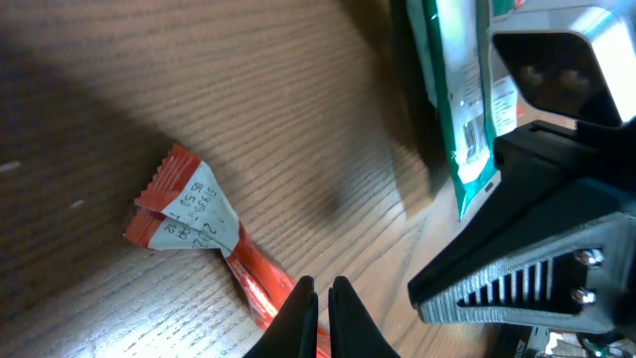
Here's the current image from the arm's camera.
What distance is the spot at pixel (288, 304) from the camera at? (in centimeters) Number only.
7.5

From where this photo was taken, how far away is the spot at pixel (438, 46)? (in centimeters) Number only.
19.5

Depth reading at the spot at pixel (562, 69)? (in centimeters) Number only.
10.6

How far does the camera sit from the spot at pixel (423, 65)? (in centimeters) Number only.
22.6

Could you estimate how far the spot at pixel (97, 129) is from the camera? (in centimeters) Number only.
9.8

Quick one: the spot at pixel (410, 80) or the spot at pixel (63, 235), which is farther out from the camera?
spot at pixel (410, 80)

